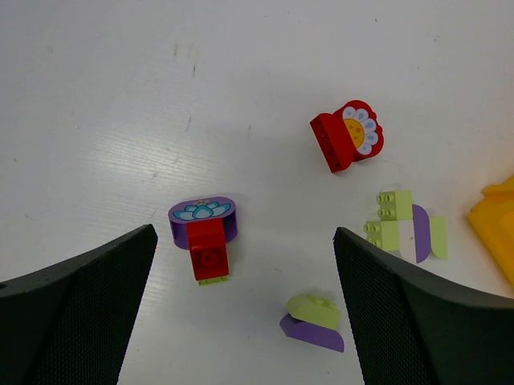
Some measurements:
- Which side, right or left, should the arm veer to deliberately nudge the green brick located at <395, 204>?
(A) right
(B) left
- A
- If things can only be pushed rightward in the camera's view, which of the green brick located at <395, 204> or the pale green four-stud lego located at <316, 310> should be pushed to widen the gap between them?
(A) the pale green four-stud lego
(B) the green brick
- B
